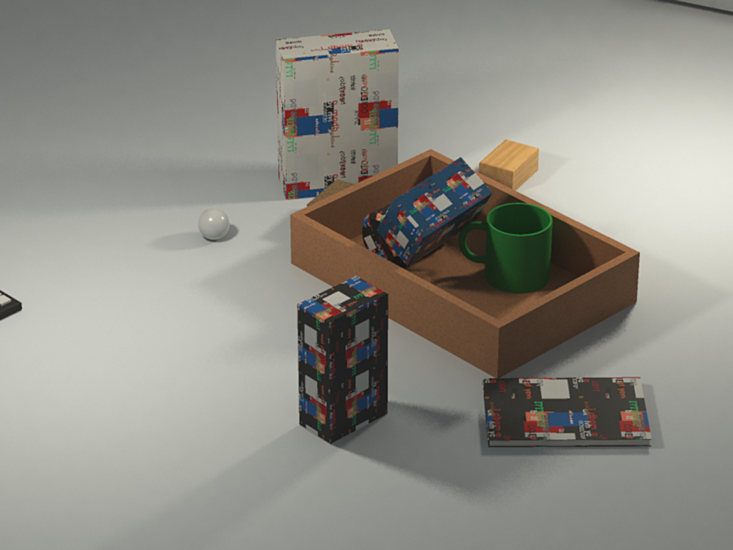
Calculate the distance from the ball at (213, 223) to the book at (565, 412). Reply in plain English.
approx 2.0 feet

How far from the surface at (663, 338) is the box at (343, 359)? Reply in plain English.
About 1.5 feet, straight-line.

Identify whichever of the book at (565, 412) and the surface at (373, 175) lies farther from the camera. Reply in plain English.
The surface at (373, 175).

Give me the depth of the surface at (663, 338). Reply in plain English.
Around 10.6 feet.

